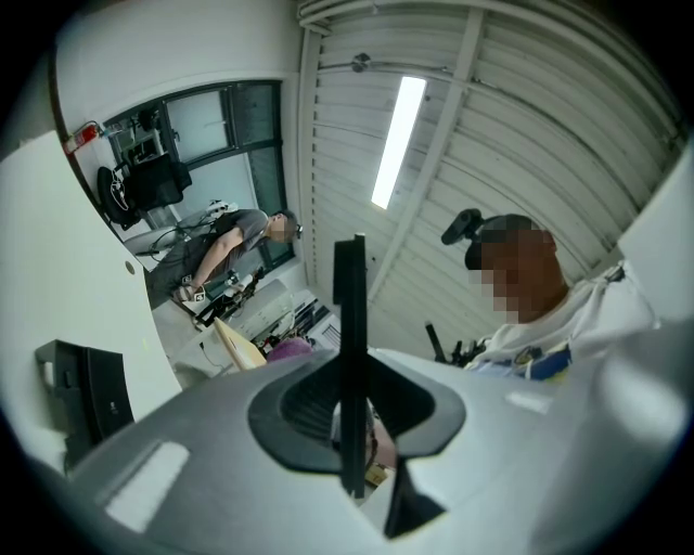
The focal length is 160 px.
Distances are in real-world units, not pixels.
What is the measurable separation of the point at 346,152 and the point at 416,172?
979 mm

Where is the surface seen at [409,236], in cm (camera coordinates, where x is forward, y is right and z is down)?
(192.7, 76.6, -42.5)

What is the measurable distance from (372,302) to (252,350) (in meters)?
2.32

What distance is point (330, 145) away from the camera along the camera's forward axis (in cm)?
192.6

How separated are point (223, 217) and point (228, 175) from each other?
167.0cm

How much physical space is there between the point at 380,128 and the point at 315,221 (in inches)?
81.14

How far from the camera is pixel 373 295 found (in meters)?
2.84

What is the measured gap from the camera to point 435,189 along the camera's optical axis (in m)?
1.42

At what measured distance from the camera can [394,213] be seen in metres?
1.91

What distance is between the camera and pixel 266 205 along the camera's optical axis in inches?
102.77

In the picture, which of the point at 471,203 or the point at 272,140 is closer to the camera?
the point at 471,203

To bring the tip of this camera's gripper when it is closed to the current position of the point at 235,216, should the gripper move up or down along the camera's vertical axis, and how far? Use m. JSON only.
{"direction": "up", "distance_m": 0.391}

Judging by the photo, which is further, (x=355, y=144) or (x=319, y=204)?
(x=319, y=204)

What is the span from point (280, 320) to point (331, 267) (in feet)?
6.90

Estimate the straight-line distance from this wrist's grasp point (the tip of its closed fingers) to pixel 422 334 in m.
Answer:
3.08

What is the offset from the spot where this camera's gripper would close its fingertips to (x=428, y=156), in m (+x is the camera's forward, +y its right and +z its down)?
(1.010, 0.673, -1.013)

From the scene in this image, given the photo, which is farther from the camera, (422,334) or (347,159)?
(422,334)

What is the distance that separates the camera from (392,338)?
11.053 ft

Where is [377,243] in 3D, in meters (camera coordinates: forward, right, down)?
(2.354, 0.447, -0.409)

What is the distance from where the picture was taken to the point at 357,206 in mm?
2243

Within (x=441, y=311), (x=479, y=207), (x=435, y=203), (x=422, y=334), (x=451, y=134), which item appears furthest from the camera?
(x=422, y=334)

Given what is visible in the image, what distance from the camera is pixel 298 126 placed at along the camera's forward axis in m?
1.77

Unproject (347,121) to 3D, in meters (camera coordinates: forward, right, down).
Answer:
(1.573, 0.002, -1.813)

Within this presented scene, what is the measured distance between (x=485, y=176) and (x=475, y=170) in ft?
0.32

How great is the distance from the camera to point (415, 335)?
2.79 meters

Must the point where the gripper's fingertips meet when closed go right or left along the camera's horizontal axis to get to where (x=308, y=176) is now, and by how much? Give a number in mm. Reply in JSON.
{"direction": "left", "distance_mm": 653}

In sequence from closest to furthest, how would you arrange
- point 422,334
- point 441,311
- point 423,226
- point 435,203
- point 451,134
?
point 451,134 → point 435,203 → point 423,226 → point 441,311 → point 422,334
